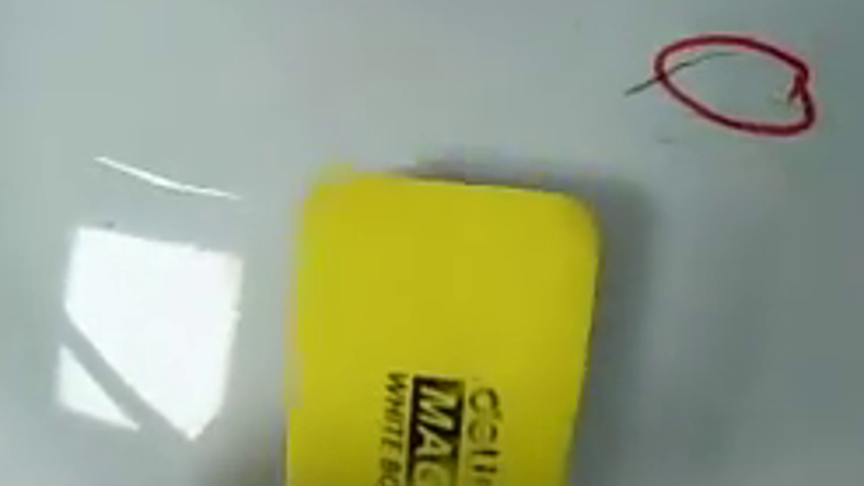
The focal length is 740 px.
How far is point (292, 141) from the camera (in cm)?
14.3
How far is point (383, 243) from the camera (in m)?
0.118
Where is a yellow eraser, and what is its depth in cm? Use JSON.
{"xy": [445, 295], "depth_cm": 11.7}
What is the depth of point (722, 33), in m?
0.143
